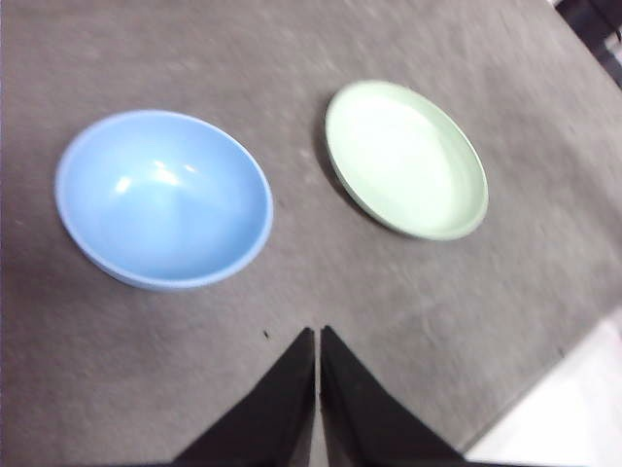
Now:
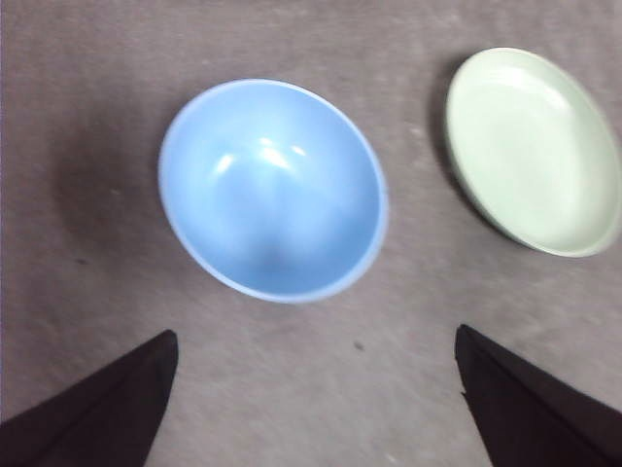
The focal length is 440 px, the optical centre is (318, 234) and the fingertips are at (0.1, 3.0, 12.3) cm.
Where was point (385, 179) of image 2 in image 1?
[270, 186]
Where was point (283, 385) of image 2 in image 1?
[194, 376]
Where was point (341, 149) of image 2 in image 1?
[229, 164]
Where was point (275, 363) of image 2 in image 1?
[185, 357]
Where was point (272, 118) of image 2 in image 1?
[164, 143]
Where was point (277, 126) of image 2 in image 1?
[169, 150]
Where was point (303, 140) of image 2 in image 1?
[194, 160]
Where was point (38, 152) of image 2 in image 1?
out of view
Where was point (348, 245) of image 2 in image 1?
[242, 242]
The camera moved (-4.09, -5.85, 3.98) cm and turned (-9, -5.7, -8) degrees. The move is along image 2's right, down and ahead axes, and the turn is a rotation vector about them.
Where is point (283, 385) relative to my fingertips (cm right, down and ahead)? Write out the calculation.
In image 1: (194, 376)
Lens distortion: small
With the camera's turn undone = (194, 376) rotated by (9, 5.7, 8) degrees = (231, 286)
Shift in y = 286 - 385 = -99 px
Pixels from centre = 286 - 234 = 52 px
Depth = (focal length * move down - pixels from centre * move ahead) / shift = (440 * (-5.85) - 52 * 3.98) / (-99) = (-2574 - 206.96) / (-99) = -2780.96 / (-99) = 28.1 cm
Right of the camera = (x - centre x) * depth / focal length = (283 - 318) * 28.1 / 440 = -2.2 cm
Down from the camera = (y - centre y) * depth / focal length = (385 - 234) * 28.1 / 440 = 9.6 cm
From the fingertips = (right, down, depth) - fingertips = (-2.2, 9.6, 28.1) - (0.1, 3.0, 12.3) = (-2.3, 6.6, 15.8) cm
Between the fingers? no
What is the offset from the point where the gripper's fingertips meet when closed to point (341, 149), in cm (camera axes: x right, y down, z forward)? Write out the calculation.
In image 1: (229, 164)
Lens distortion: small
With the camera's turn undone = (229, 164) rotated by (9, 5.7, 8) degrees = (287, 83)
Shift in y = 83 - 149 = -66 px
Pixels from centre = 83 - 234 = -151 px
Depth = (focal length * move down - pixels from centre * move ahead) / shift = (440 * (-5.85) - (-151) * 3.98) / (-66) = (-2574 - (-600.98)) / (-66) = -1973.02 / (-66) = 29.9 cm
Right of the camera = (x - centre x) * depth / focal length = (341 - 318) * 29.9 / 440 = 1.6 cm
Down from the camera = (y - centre y) * depth / focal length = (149 - 234) * 29.9 / 440 = -5.8 cm
From the fingertips = (right, down, depth) - fingertips = (1.6, -5.8, 29.9) - (0.1, 3.0, 12.3) = (1.5, -8.8, 17.6) cm
Between the fingers? no
